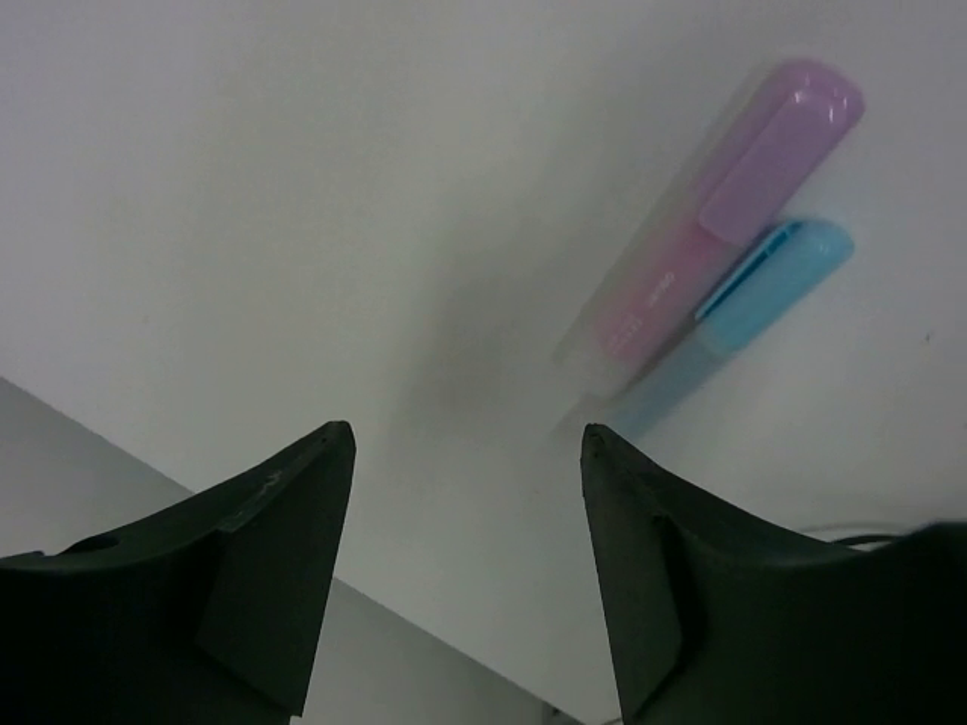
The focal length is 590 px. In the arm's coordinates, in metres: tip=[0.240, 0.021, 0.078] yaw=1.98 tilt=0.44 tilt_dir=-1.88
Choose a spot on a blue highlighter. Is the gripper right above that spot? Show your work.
Blue highlighter: pixel (801, 252)
Where the gripper would land: (542, 301)
Error right in the picture ≈ 0.074 m
Error up in the picture ≈ 0.033 m
Picture right, in the arm's axes = (cos(yaw), sin(yaw)) = (cos(1.98), sin(1.98)) = (-0.398, 0.917)
Picture up, in the arm's axes = (-sin(yaw), cos(yaw)) = (-0.917, -0.398)
Move = error right * picture right + error up * picture up = 0.074 * (-0.398, 0.917) + 0.033 * (-0.917, -0.398) = (-0.060, 0.055) m
Goal = tip + move = (0.240, 0.021) + (-0.060, 0.055) = (0.180, 0.076) m
Distance to move = sqrt((-0.060)^2 + 0.055^2) = 0.081 m
Lined up (within 0.02 m)? 0.081 >= 0.02, so no
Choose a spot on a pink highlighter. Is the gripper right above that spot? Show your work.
Pink highlighter: pixel (804, 106)
Where the gripper would land: (542, 301)
Error right in the picture ≈ 0.066 m
Error up in the picture ≈ 0.069 m
Picture right, in the arm's axes = (cos(yaw), sin(yaw)) = (cos(1.98), sin(1.98)) = (-0.398, 0.917)
Picture up, in the arm's axes = (-sin(yaw), cos(yaw)) = (-0.917, -0.398)
Move = error right * picture right + error up * picture up = 0.066 * (-0.398, 0.917) + 0.069 * (-0.917, -0.398) = (-0.090, 0.033) m
Goal = tip + move = (0.240, 0.021) + (-0.090, 0.033) = (0.150, 0.054) m
Distance to move = sqrt((-0.090)^2 + 0.033^2) = 0.096 m
Lined up (within 0.02 m)? 0.096 >= 0.02, so no
